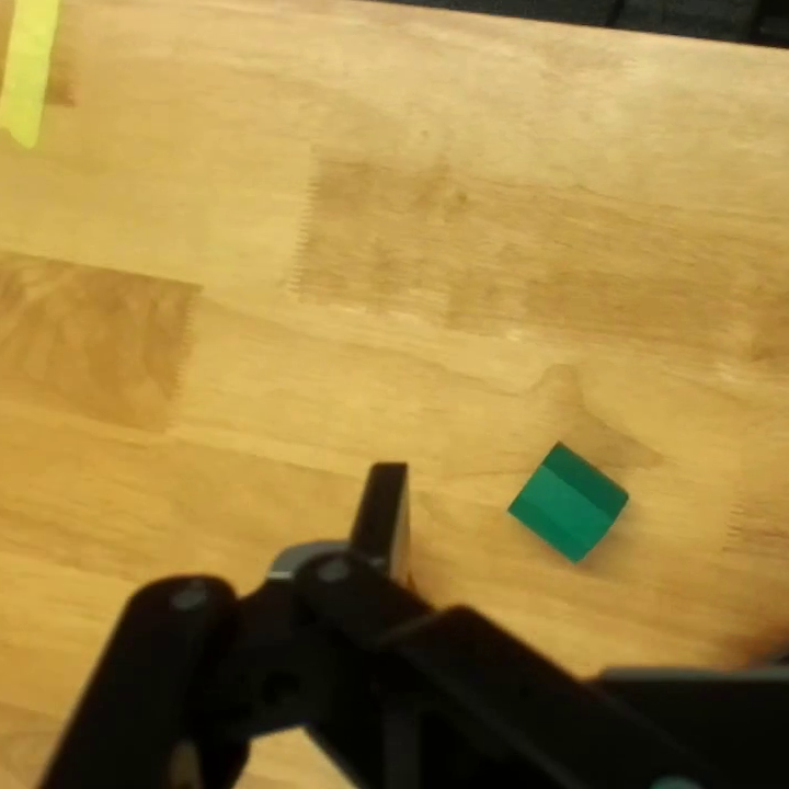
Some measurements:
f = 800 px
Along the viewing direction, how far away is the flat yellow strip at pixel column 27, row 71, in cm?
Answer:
41.0
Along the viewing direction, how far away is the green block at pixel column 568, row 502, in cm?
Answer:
33.1
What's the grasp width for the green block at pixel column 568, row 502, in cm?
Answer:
3.9
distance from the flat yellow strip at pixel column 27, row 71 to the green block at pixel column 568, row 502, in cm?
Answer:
34.8
